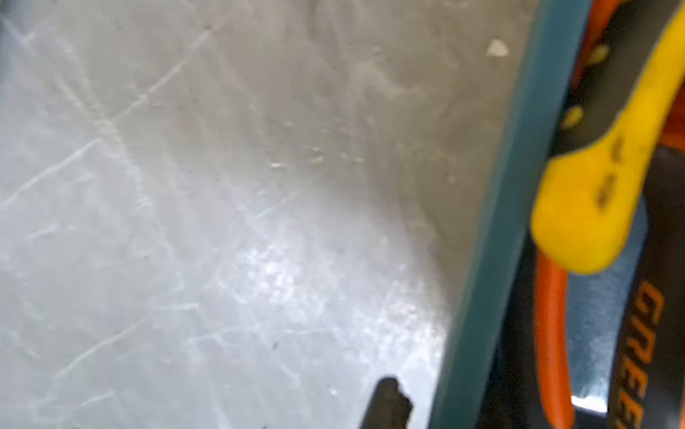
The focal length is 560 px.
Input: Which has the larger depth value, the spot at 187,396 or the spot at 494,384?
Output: spot at 187,396
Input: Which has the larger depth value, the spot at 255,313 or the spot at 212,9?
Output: spot at 255,313
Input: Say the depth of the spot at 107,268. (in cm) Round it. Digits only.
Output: 16
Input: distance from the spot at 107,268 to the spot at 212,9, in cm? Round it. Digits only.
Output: 7
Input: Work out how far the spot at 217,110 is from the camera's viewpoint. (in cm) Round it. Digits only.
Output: 14
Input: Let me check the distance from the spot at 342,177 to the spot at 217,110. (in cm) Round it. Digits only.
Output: 3
